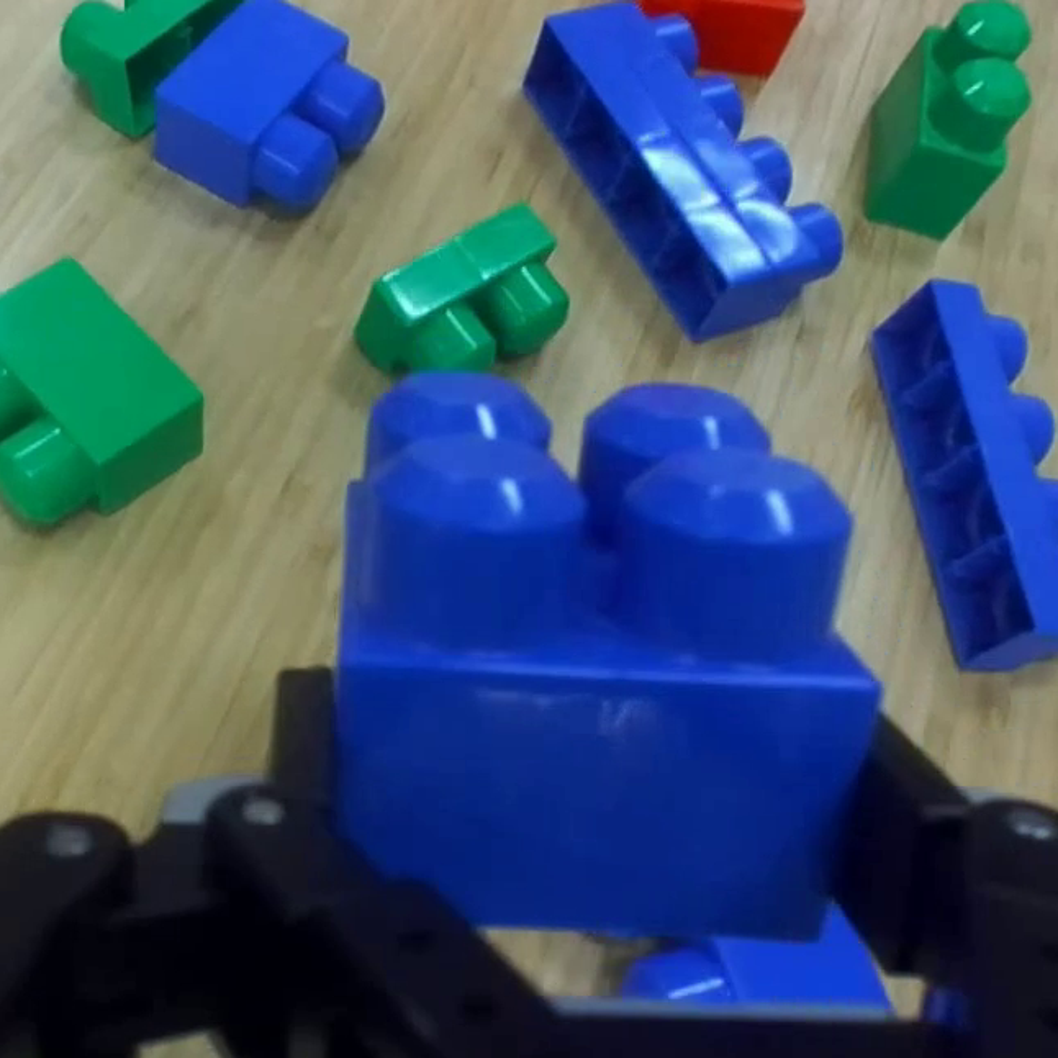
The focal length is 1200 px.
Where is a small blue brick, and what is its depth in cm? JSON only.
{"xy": [1026, 608], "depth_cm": 34.0}
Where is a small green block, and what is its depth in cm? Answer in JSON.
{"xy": [954, 100], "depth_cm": 39.9}
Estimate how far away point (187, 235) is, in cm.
38.8
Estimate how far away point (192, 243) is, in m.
0.386
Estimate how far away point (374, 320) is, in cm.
36.4
